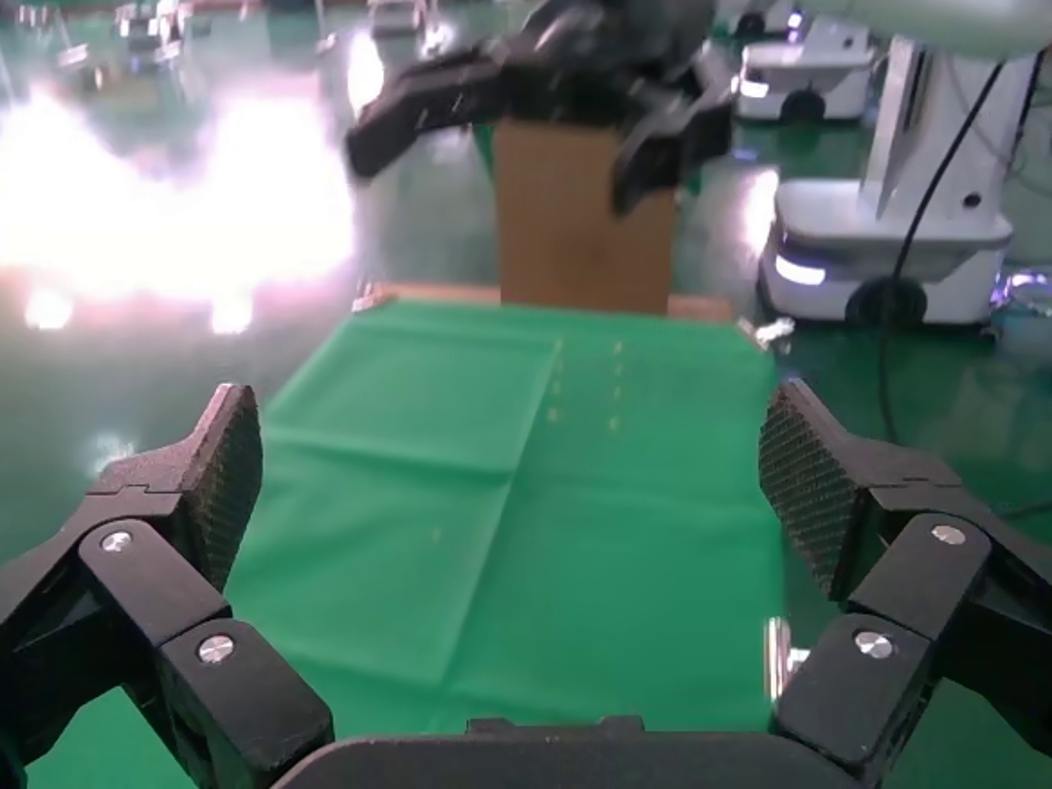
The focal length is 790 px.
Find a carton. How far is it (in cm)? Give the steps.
Position in the image: (577, 215)
Endpoints: (497, 211), (675, 224)
Span in pixels = √((675 - 497)² + (224 - 211)²) = 178 px
Actual span ≈ 39.3 cm
Depth = focal length · actual span / span in pixels = 790 · 39.3 / 178 = 174.4 cm
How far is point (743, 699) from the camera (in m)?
0.628
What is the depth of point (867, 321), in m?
2.212
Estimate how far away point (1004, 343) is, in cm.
214.5
